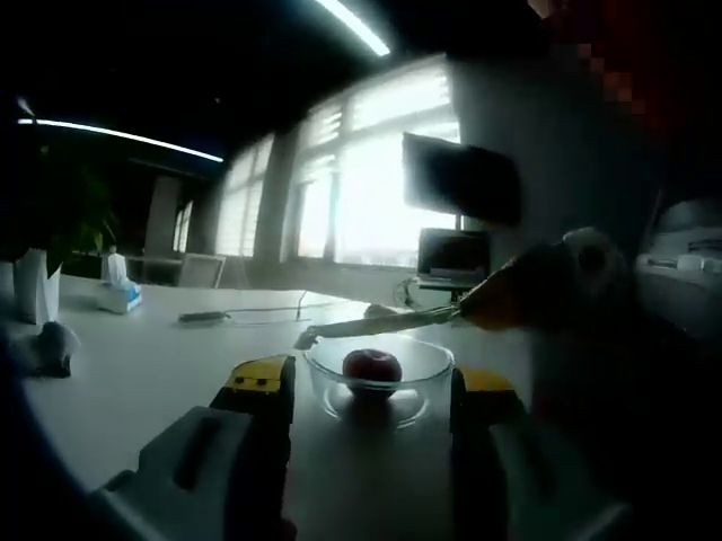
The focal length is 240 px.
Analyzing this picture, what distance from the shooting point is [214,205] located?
3.939 meters

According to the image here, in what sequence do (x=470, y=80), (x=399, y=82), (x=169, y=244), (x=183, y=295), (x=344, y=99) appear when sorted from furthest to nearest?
(x=169, y=244) > (x=344, y=99) > (x=399, y=82) > (x=470, y=80) > (x=183, y=295)

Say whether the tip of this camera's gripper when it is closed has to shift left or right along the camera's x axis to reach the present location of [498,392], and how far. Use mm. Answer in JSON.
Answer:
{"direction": "right", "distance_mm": 55}

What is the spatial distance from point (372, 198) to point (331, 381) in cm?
173.3

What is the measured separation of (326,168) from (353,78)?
1.137 metres

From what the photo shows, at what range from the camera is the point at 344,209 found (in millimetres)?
1980

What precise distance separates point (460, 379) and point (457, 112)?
184.1 centimetres

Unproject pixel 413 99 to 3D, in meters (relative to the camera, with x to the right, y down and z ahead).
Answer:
(0.384, -1.319, 1.637)

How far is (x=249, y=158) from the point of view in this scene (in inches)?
128.44

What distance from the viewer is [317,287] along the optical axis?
198.7 centimetres

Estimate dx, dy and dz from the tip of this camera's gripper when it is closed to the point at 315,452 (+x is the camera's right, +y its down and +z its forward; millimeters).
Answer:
(-39, 107, 19)

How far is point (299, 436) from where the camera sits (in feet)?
0.532

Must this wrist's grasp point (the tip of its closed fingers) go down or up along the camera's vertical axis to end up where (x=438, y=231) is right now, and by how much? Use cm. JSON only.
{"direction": "up", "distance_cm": 18.1}

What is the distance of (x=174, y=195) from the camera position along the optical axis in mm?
3694

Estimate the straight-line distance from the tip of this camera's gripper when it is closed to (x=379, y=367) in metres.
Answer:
0.133

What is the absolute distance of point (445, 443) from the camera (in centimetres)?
16.1

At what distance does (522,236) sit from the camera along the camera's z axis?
1.075m

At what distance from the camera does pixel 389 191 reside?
174.5cm

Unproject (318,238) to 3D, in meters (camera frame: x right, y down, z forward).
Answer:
(-0.446, -0.191, 2.171)

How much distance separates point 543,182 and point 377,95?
1.657 m

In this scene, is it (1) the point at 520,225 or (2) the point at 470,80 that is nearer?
(1) the point at 520,225

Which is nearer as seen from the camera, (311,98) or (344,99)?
(344,99)

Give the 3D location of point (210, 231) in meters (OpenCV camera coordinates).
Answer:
(-3.021, -0.530, 3.884)

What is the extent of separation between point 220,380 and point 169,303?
0.500 metres

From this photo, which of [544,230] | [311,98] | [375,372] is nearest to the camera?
[375,372]

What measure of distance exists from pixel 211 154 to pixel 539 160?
4.553 m

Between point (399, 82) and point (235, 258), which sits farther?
point (235, 258)
